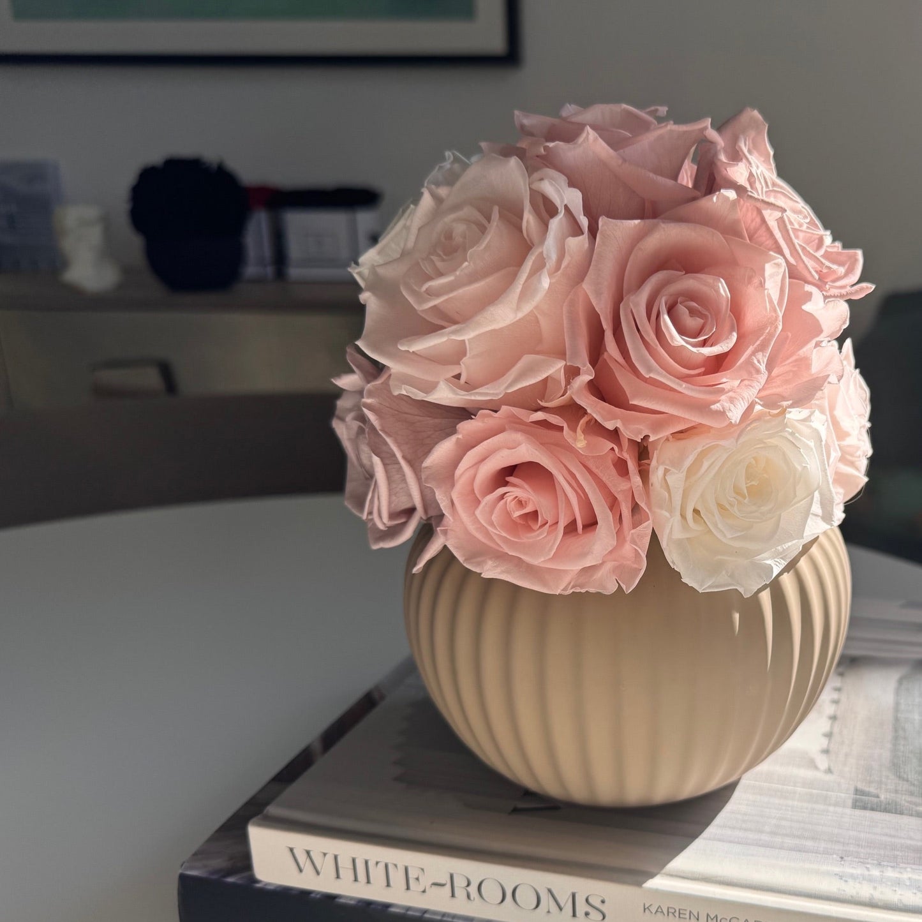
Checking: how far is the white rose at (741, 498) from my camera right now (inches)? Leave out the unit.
21.2
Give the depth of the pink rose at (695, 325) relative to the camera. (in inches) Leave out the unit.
20.9
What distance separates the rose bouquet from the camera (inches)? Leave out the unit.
21.3
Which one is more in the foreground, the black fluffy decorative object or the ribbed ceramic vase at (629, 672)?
ribbed ceramic vase
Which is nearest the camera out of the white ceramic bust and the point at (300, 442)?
point at (300, 442)
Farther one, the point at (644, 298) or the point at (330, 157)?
point at (330, 157)
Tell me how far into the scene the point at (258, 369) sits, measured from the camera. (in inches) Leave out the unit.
72.8
